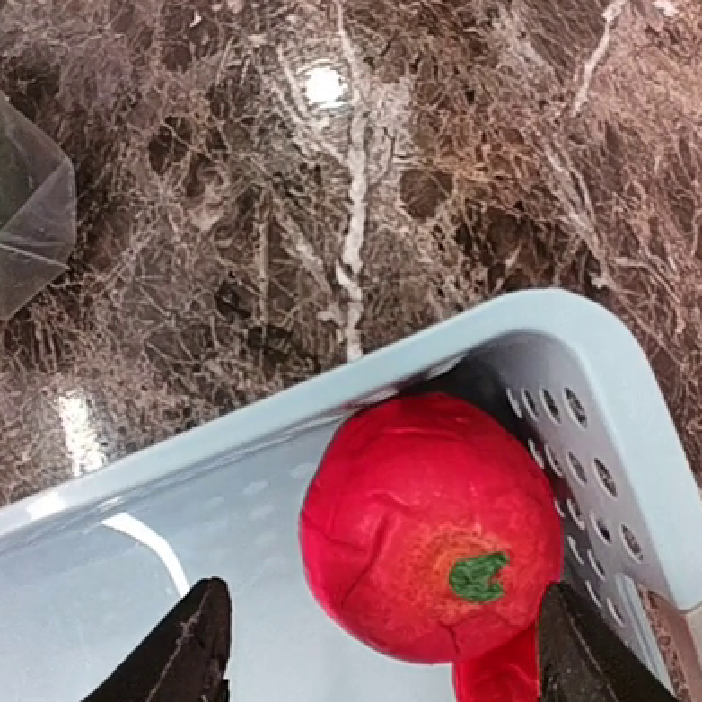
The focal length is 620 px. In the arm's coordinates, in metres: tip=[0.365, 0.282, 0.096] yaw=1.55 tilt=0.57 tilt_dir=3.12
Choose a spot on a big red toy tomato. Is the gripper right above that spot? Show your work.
Big red toy tomato: at (431, 532)
Where the gripper would land: (384, 580)
Gap right in the picture ≈ 0.009 m
Gap up in the picture ≈ 0.009 m
Picture right, in the arm's axes = (cos(yaw), sin(yaw)) = (cos(1.55), sin(1.55)) = (0.021, 1.000)
Picture up, in the arm's axes = (-sin(yaw), cos(yaw)) = (-1.000, 0.021)
Move = gap right × picture right + gap up × picture up = 0.009 × (0.021, 1.000) + 0.009 × (-1.000, 0.021) = (-0.009, 0.009) m
Goal = tip + move = (0.365, 0.282) + (-0.009, 0.009) = (0.356, 0.291) m
Distance to move = √((-0.009)² + 0.009²) = 0.013 m
Lined up (within 0.02 m)? 0.013 < 0.02, so yes
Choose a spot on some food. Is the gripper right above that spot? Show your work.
Food: at (496, 684)
Where the gripper would land: (384, 580)
Gap right in the picture ≈ 0.028 m
Gap up in the picture ≈ -0.040 m
Picture right, in the arm's axes = (cos(yaw), sin(yaw)) = (cos(1.55), sin(1.55)) = (0.021, 1.000)
Picture up, in the arm's axes = (-sin(yaw), cos(yaw)) = (-1.000, 0.021)
Move = gap right × picture right + gap up × picture up = 0.028 × (0.021, 1.000) + (-0.040) × (-1.000, 0.021) = (0.041, 0.027) m
Goal = tip + move = (0.365, 0.282) + (0.041, 0.027) = (0.406, 0.309) m
Distance to move = √(0.041² + 0.027²) = 0.049 m
Lined up (within 0.02 m)? 0.049 ≥ 0.02, so no
